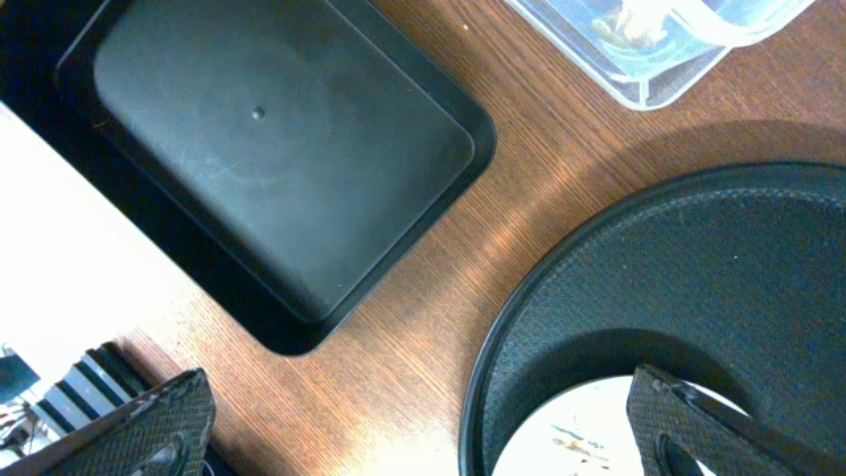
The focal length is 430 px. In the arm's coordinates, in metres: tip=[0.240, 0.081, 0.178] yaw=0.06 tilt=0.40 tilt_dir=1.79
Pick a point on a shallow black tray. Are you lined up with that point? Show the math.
Shallow black tray: pixel (304, 136)
Where the gripper would land: (441, 271)
Gap right in the picture ≈ -0.091 m
Gap up in the picture ≈ 0.087 m
Picture right, in the arm's axes = (cos(yaw), sin(yaw)) = (cos(0.06), sin(0.06)) = (0.998, 0.060)
Picture up, in the arm's axes = (-sin(yaw), cos(yaw)) = (-0.060, 0.998)
Move = gap right × picture right + gap up × picture up = -0.091 × (0.998, 0.060) + 0.087 × (-0.060, 0.998) = (-0.096, 0.081) m
Goal = tip + move = (0.240, 0.081) + (-0.096, 0.081) = (0.144, 0.162) m
Distance to move = √((-0.096)² + 0.081²) = 0.126 m
Lined up (within 0.02 m)? 0.126 ≥ 0.02, so no
